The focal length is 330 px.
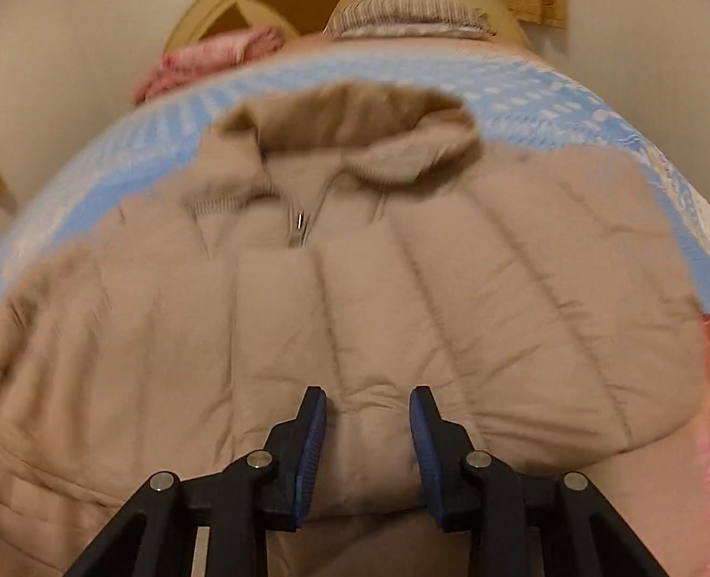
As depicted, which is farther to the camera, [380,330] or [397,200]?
[397,200]

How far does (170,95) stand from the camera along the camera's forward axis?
0.79 metres

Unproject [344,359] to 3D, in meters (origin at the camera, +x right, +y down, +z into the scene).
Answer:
(-0.004, 0.028, 0.128)

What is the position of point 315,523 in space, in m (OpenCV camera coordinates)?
(-0.013, 0.073, 0.084)

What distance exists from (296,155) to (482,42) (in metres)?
0.96

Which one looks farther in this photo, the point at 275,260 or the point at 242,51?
the point at 242,51

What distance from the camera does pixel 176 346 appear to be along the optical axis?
0.456 feet

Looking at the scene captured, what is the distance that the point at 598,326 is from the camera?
4.50 inches

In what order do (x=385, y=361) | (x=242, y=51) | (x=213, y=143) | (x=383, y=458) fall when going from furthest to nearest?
(x=242, y=51), (x=213, y=143), (x=385, y=361), (x=383, y=458)

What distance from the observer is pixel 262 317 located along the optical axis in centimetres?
14.5

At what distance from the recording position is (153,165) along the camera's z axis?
1.269ft

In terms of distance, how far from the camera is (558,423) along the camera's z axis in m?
0.09

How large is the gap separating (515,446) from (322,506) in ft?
0.22

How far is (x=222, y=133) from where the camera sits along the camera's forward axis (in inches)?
10.27

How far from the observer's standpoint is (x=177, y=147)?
41.0cm

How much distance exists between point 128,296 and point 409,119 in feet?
0.81

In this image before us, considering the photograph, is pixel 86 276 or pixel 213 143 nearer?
pixel 86 276

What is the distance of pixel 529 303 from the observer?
0.13 metres

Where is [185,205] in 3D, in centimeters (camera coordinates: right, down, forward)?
(-14.0, -7.0, 24.3)

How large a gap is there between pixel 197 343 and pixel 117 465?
6.9 cm

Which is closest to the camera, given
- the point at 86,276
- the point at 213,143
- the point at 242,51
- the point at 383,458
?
the point at 383,458

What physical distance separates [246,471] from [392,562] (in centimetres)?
5.1

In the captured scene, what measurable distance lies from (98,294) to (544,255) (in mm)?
262
